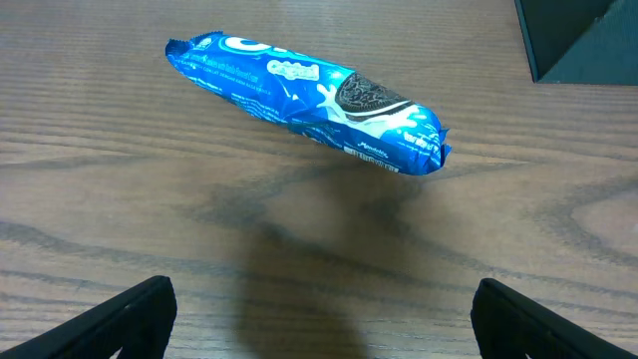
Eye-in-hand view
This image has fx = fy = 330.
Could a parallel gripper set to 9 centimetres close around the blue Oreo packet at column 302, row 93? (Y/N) Y
